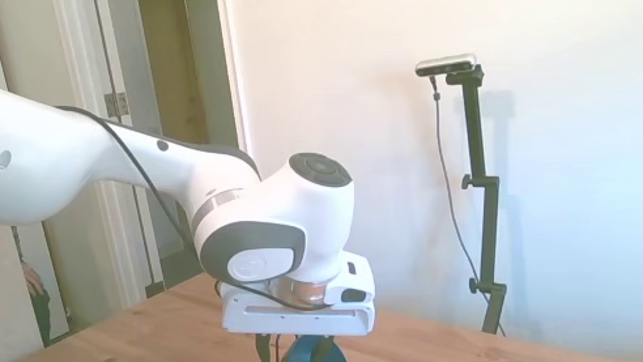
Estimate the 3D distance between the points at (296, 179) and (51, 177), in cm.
22.6
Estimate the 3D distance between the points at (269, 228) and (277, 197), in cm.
3.2
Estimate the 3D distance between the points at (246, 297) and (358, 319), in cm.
14.9
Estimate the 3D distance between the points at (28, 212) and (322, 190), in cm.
26.8
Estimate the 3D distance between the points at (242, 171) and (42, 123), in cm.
22.5
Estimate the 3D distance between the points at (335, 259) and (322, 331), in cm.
13.5
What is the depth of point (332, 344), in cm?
70.0
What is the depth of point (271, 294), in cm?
63.2
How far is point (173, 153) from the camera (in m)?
0.570
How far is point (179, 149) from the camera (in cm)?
57.9
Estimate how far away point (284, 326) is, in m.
0.665
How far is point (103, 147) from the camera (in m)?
0.497
